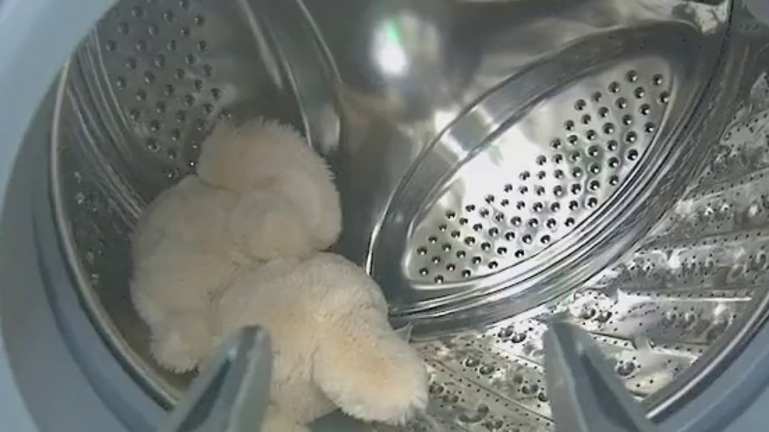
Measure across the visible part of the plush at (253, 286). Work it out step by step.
Actual span ≈ 20.0 cm
Endpoints: (196, 169), (317, 418)
Span in the image = √((317 - 196)² + (418 - 169)²) = 277 px
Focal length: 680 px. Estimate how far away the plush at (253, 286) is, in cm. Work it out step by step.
Depth = focal length × actual span / span in the image = 680 × 20.0 / 277 = 49.1 cm
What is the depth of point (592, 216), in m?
0.620
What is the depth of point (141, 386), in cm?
30.8
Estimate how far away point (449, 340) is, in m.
0.613
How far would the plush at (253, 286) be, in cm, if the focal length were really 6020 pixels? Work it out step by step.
Depth = focal length × actual span / span in the image = 6020 × 20.0 / 277 = 434.7 cm
